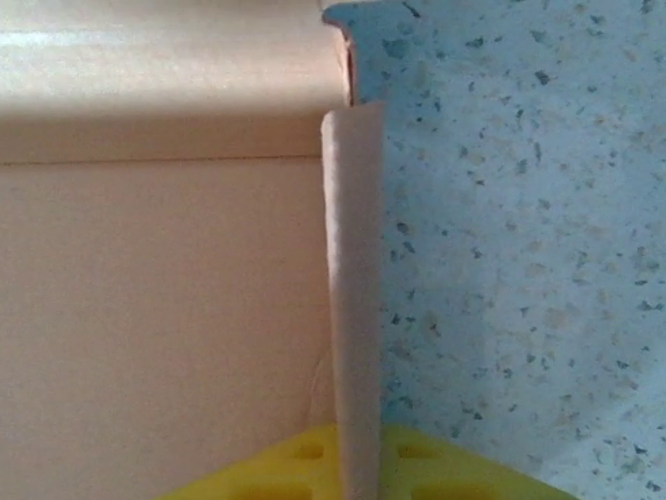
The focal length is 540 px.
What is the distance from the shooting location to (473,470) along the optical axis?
72 millimetres

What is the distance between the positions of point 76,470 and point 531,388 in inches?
3.59

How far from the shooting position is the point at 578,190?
0.099m

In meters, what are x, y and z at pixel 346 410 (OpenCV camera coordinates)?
(0.002, 0.019, 0.062)

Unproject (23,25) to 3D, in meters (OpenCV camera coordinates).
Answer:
(-0.054, -0.039, 0.095)

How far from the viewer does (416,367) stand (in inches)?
4.06

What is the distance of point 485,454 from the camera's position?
10.4 cm

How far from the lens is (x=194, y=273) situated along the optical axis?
10.1 cm

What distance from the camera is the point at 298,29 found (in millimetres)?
94

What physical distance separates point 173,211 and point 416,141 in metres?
0.047

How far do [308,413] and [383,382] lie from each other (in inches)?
0.62

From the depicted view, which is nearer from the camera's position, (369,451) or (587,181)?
(369,451)

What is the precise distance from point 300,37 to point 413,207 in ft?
0.120

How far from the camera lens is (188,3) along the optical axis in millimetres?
94

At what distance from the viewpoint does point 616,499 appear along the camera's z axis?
10.4cm

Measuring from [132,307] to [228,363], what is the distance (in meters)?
0.021

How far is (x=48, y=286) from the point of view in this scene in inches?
4.02

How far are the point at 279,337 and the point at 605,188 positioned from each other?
68 mm

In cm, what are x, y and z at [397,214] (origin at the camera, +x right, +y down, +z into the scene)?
(1.2, -0.7, 10.0)

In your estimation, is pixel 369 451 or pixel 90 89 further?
pixel 90 89
